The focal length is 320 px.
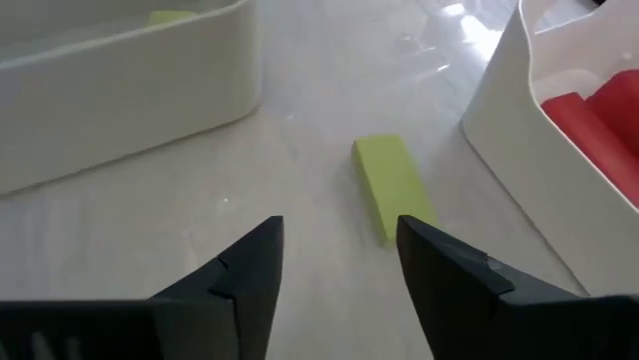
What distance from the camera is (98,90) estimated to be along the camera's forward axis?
0.142 m

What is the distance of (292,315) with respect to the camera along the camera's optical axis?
0.161 meters

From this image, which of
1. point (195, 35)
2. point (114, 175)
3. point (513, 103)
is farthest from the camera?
point (114, 175)

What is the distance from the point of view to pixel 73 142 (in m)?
0.162

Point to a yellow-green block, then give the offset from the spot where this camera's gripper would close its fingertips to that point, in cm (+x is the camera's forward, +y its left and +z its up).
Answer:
(391, 185), offset (7.0, -3.1, 1.4)

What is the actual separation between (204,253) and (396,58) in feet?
0.639

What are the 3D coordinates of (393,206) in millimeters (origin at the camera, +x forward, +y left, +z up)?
(173, -41, -16)

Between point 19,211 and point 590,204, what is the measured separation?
0.979 ft

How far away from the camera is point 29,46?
0.761 feet

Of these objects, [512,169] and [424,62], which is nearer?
[512,169]

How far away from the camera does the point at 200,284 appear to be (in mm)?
62

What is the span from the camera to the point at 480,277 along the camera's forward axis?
6.6 centimetres

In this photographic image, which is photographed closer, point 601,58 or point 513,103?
point 513,103

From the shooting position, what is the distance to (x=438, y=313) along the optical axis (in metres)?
0.081

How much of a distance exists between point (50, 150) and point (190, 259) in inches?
3.45

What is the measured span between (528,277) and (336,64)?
8.19 inches

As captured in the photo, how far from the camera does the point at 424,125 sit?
21.9cm

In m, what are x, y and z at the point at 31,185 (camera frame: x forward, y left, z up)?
(0.176, 0.157, -0.005)
